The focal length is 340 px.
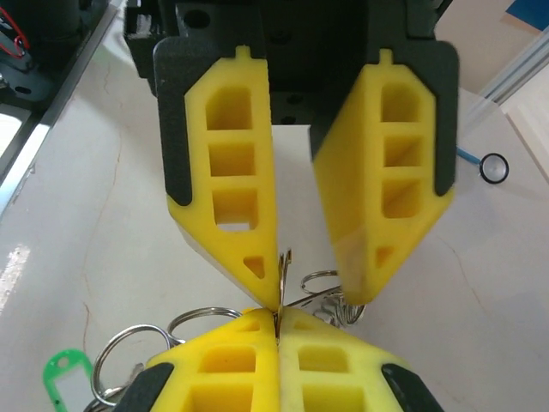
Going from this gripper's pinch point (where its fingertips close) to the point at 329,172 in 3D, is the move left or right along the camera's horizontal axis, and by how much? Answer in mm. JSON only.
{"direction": "right", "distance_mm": 18}

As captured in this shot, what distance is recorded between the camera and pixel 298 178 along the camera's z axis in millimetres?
343

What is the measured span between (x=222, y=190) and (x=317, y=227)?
243 mm

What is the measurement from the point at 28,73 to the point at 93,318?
0.22 meters

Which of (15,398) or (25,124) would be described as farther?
(25,124)

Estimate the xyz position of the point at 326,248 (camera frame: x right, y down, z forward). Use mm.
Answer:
(48, 38, 306)

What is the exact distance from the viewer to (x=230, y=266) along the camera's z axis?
8.1cm

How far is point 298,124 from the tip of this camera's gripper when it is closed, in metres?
0.08

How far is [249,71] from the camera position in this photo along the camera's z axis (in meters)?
0.08

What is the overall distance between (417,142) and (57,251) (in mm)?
225

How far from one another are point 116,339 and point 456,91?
215mm

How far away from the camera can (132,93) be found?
321 millimetres

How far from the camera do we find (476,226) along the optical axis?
1.371 ft

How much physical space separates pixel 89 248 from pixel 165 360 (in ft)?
0.63

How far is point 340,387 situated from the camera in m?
0.06

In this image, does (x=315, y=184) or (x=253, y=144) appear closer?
(x=253, y=144)

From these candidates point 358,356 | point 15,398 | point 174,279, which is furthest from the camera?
point 174,279

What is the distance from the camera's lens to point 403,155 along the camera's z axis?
0.09 metres

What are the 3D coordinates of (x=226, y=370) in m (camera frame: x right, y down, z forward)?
(-0.010, 0.036, 0.073)

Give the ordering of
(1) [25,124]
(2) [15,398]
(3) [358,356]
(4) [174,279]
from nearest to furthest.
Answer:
(3) [358,356] → (2) [15,398] → (4) [174,279] → (1) [25,124]

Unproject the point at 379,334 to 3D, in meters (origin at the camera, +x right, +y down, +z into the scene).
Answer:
(0.088, 0.106, 0.277)

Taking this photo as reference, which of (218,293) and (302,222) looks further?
(302,222)

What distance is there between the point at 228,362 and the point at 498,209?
19.91 inches

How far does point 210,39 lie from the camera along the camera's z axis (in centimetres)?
8.1

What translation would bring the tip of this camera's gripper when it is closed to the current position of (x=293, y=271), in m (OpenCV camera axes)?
(0.016, 0.021, 0.185)

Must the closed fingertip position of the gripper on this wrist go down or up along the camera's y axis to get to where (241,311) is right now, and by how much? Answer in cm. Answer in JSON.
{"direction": "down", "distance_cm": 4.2}

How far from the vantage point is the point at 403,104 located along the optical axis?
0.09 meters
